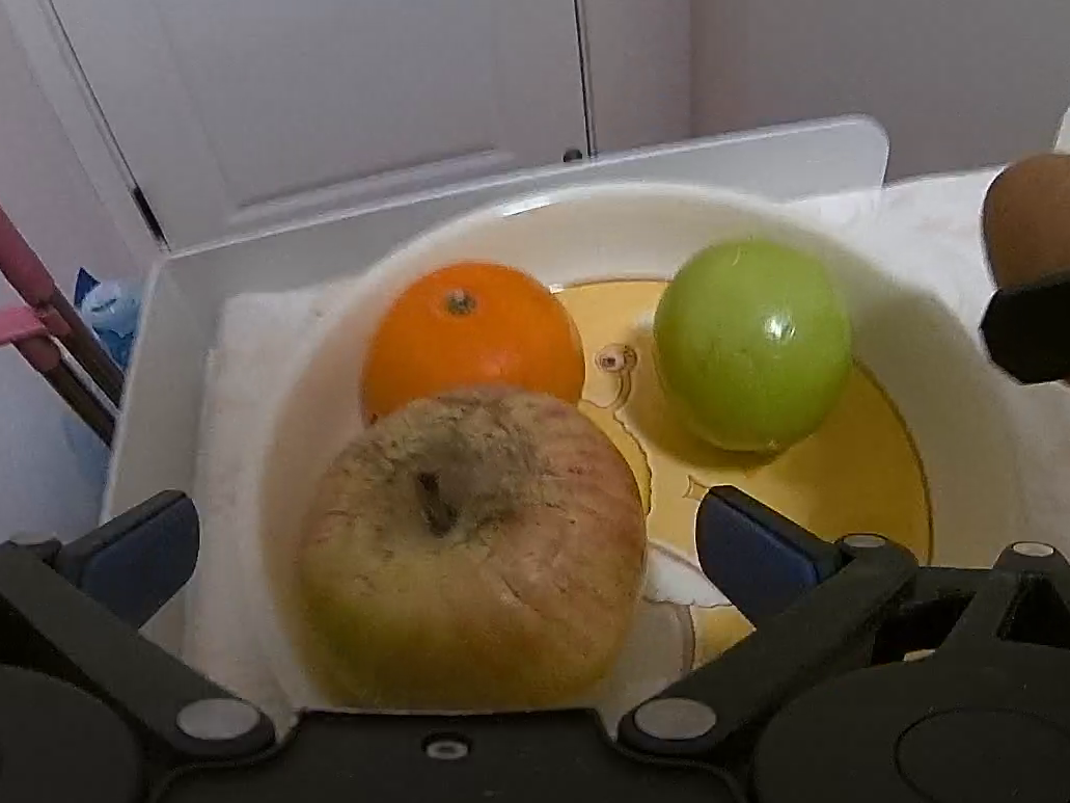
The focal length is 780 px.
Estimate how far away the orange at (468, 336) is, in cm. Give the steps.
True size ≈ 5.4 cm
Endpoints: (368, 345), (576, 327)
Apparent size = √((576 - 368)² + (345 - 327)²) = 209 px
Distance = focal length · true size / apparent size = 780 · 5.4 / 209 = 20.2 cm
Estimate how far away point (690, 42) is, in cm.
115.7
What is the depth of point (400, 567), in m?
0.131
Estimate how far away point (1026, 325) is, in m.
0.108
